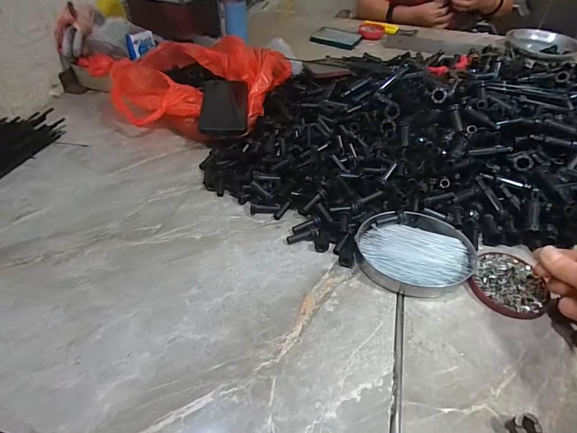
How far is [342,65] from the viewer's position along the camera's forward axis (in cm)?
68.8

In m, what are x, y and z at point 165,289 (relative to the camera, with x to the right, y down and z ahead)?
(-0.137, 0.081, 0.374)

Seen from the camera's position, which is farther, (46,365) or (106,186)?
(106,186)

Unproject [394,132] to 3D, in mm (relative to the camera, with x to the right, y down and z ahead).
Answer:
(160, -127, 505)

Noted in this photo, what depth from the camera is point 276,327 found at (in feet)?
1.140

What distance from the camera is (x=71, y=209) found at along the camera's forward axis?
45.1 centimetres

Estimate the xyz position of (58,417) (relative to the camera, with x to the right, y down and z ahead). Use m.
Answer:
(-0.196, 0.172, 0.285)

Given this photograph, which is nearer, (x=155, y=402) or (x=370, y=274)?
(x=155, y=402)

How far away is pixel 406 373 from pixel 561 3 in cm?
187.1

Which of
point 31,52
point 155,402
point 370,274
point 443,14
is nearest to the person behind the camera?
point 155,402

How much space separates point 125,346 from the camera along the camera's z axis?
327 mm

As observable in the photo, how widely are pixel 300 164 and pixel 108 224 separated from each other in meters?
0.270

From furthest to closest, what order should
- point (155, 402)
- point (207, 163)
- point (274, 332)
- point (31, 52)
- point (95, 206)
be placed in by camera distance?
point (31, 52)
point (207, 163)
point (95, 206)
point (274, 332)
point (155, 402)

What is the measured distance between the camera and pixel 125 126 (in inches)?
23.39

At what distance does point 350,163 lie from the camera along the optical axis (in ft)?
1.592

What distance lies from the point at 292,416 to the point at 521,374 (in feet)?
0.732

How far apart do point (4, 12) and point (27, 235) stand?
36.8 centimetres

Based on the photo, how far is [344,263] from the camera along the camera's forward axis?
39.8cm

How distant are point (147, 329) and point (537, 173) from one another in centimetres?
53.1

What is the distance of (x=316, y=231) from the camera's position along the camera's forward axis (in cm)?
42.4

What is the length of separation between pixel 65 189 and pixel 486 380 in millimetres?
554

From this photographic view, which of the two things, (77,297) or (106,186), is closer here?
(77,297)

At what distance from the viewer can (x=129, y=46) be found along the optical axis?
0.667m
